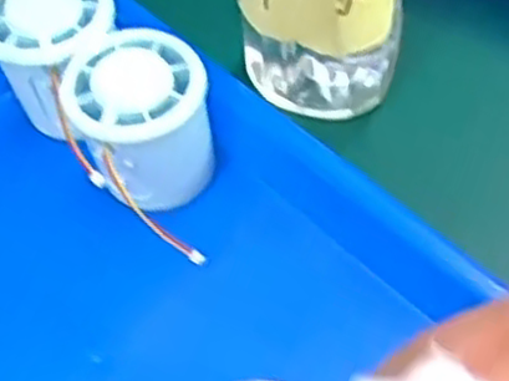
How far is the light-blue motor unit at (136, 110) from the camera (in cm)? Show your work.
Endpoints: (148, 28), (148, 214)
Real size ≈ 7.9 cm
Size in the image = 214 - 28 = 186 px
Focal length ≈ 840 px
Depth = focal length · real size / size in the image = 840 · 7.9 / 186 = 35.7 cm
